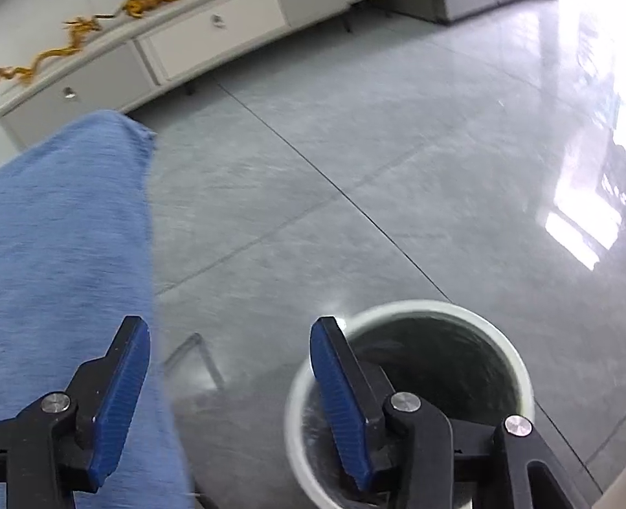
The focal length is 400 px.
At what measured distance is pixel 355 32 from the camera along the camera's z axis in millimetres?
1625

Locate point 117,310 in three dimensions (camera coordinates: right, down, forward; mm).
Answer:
(-129, 40, 242)

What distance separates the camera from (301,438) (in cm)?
36.1

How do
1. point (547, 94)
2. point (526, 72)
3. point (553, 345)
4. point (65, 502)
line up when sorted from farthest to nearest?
1. point (526, 72)
2. point (547, 94)
3. point (553, 345)
4. point (65, 502)

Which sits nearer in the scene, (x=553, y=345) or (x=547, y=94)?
(x=553, y=345)

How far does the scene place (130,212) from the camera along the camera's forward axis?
336 millimetres

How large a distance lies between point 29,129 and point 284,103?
97.2cm

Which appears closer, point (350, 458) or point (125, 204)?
point (350, 458)

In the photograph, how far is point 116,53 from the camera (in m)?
1.187

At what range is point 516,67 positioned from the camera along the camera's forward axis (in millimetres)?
1190

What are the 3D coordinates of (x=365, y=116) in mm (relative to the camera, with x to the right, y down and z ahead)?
(170, -411, 1153)

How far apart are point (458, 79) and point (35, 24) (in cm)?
164.9

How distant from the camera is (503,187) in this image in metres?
0.862

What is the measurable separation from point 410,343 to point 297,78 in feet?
4.055

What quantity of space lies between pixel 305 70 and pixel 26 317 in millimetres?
1443

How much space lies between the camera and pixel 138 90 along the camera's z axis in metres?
1.324

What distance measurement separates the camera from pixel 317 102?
4.134 feet

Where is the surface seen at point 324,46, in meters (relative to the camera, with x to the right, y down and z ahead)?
(0.081, -0.894, 1.567)

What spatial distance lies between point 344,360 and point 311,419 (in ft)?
1.066

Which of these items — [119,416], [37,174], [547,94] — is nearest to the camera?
[119,416]

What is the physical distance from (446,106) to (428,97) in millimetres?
78

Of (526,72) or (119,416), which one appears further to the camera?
(526,72)

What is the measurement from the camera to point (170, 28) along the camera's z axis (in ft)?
4.066
